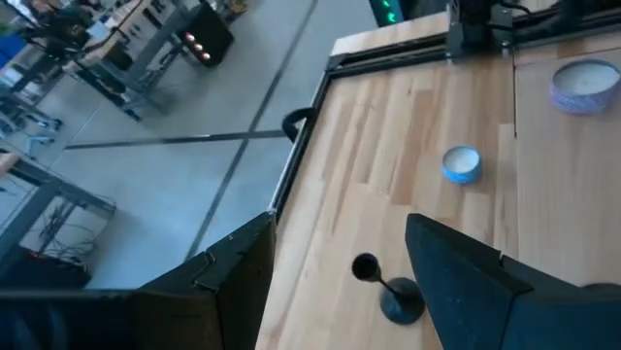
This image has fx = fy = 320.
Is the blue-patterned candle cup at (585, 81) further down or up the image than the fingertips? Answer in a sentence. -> In the image, the blue-patterned candle cup at (585, 81) appears further up.
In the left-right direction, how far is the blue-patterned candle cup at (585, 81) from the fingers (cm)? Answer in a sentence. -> It's 29.6 centimeters to the right.
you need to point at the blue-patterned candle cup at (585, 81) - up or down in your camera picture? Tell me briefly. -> In the picture, up.
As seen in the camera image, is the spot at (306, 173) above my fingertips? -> Yes.
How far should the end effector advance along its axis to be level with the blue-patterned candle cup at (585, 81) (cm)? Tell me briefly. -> 26.9 centimeters ahead.
